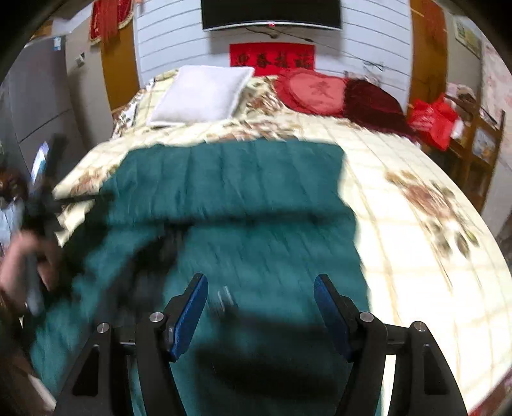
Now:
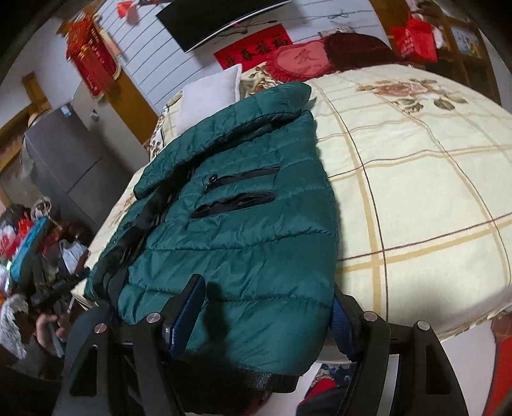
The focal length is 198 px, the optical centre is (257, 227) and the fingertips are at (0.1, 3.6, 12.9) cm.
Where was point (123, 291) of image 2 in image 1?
out of view
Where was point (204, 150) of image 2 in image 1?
[205, 217]
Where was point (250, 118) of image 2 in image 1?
[287, 200]
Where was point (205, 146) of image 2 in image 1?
[208, 212]
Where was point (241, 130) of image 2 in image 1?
[268, 211]
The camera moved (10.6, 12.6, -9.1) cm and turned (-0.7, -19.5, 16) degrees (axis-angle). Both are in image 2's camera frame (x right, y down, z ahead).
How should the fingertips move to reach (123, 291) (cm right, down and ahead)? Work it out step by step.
Match in image 1: out of view, so can't triangulate
Estimated depth ≈ 17.8 cm
Right of the camera ≈ -15.2 cm
Down from the camera ≈ 7.3 cm
From the fingertips = (right, down, depth) − fingertips = (-15.2, 7.3, 17.8) − (0.1, 3.6, 12.9) = (-15.3, 3.7, 4.9) cm
Is that point where the fingertips would close? no
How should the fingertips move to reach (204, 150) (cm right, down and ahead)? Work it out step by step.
Match in image 1: (205, 217)
Lens distortion: too large to triangulate
Estimated depth ≈ 31.4 cm
Right of the camera ≈ -9.1 cm
Down from the camera ≈ -13.2 cm
From the fingertips = (right, down, depth) − fingertips = (-9.1, -13.2, 31.4) − (0.1, 3.6, 12.9) = (-9.2, -16.8, 18.5) cm
Is that point where the fingertips would close? no
